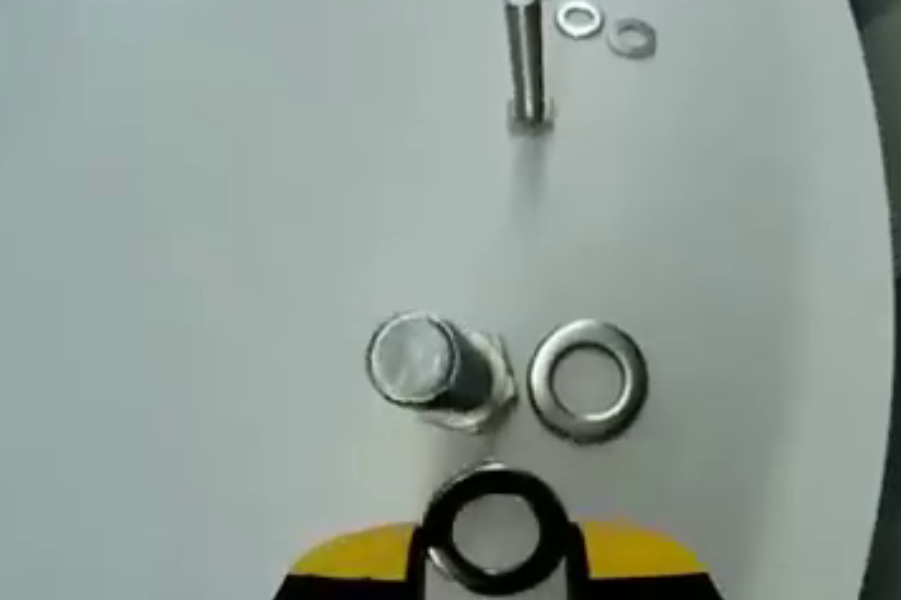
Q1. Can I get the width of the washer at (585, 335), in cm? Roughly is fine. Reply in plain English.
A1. To grasp the washer at (585, 335), the gripper must open about 4 cm.

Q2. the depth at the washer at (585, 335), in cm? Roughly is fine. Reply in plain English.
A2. Measured from the camera, the washer at (585, 335) is 17 cm away.

